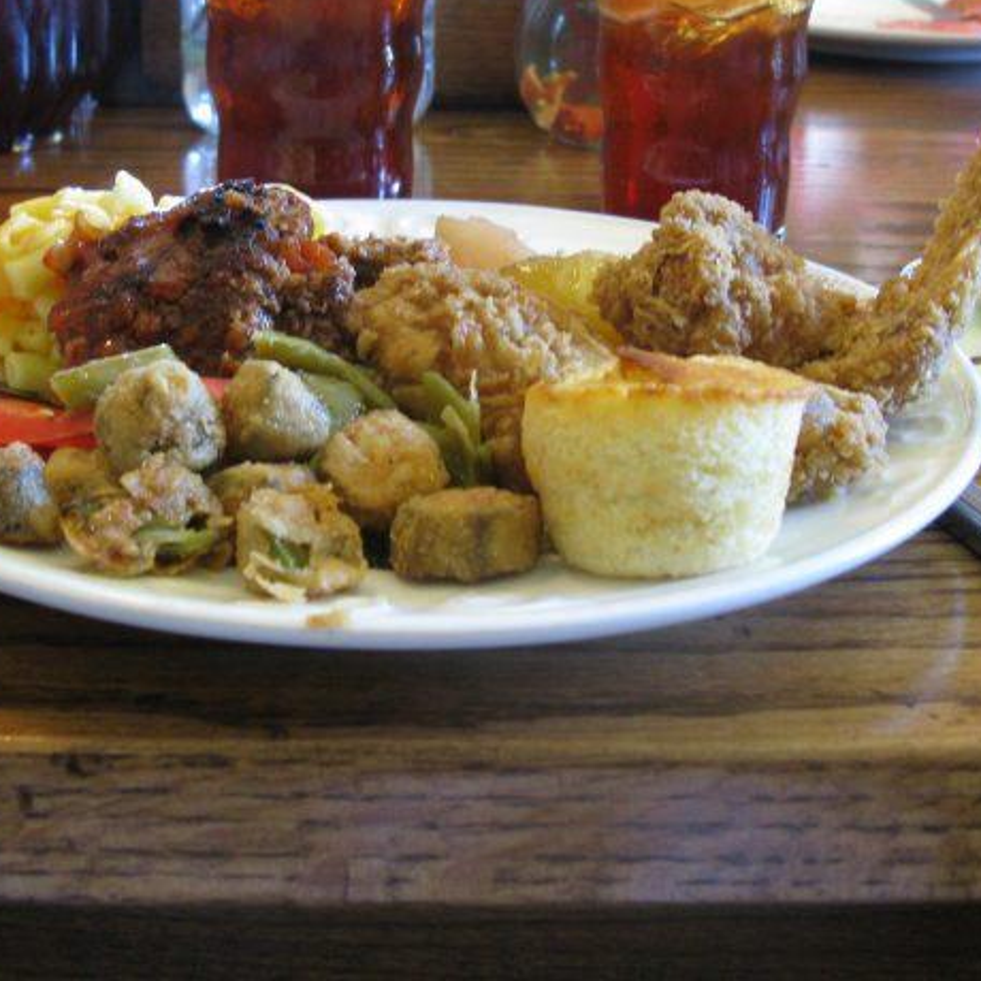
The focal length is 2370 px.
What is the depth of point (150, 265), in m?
0.611
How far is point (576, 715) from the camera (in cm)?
47.3
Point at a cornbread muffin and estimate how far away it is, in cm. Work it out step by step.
Position in the image: (664, 461)
Endpoints: (534, 483), (794, 440)
Apparent span = sqrt((794 - 534)^2 + (483 - 440)^2) = 264 px
Real span: about 5.4 cm
Distance = focal length * real span / apparent span = 2370 * 5.4 / 264 = 48.5 cm
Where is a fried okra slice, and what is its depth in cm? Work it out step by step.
Position in the image: (148, 523)
Endpoints: (62, 529), (224, 519)
Apparent span = sqrt((224 - 62)^2 + (529 - 519)^2) = 162 px
Real span: about 3.4 cm
Distance = focal length * real span / apparent span = 2370 * 3.4 / 162 = 49.7 cm
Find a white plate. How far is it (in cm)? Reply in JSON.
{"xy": [384, 610], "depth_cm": 46.2}
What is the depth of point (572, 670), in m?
0.489
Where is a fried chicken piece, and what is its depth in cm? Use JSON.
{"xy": [935, 284], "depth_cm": 57.7}
